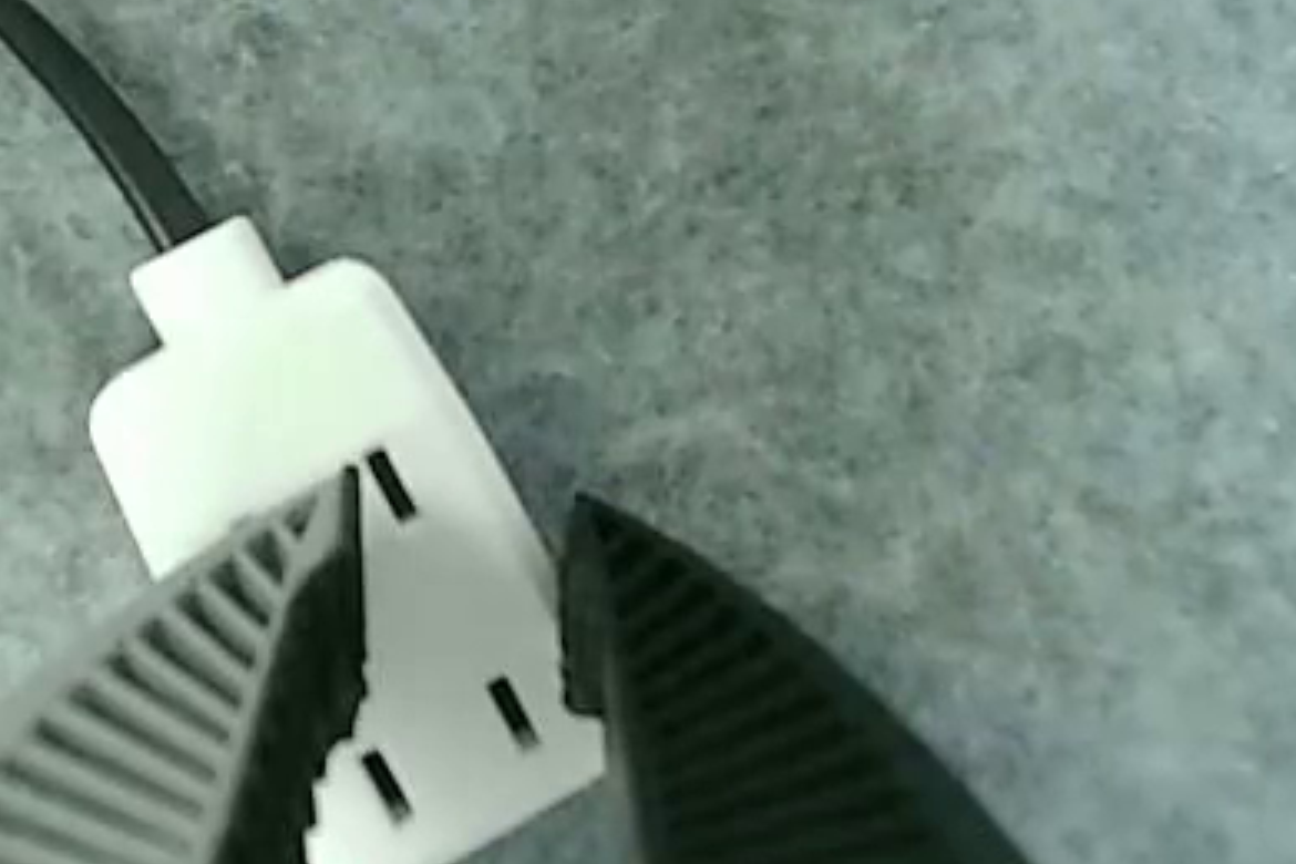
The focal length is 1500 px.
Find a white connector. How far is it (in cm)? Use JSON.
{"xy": [280, 383], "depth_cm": 12.8}
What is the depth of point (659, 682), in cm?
10.0
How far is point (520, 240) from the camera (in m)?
0.143
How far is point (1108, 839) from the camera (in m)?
0.155
